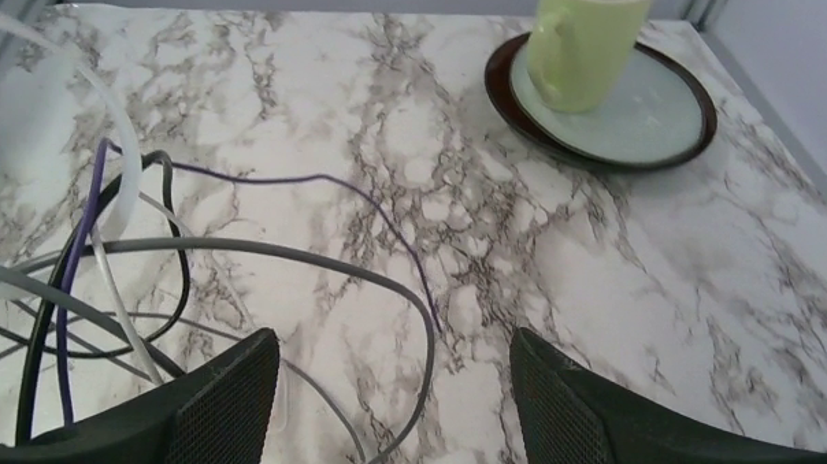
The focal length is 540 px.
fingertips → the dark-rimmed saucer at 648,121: 41.1 centimeters
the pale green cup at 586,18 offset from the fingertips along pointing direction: 30.8 centimeters
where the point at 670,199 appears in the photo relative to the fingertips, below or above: Above
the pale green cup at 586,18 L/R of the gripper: Right
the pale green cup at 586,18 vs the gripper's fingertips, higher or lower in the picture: Higher
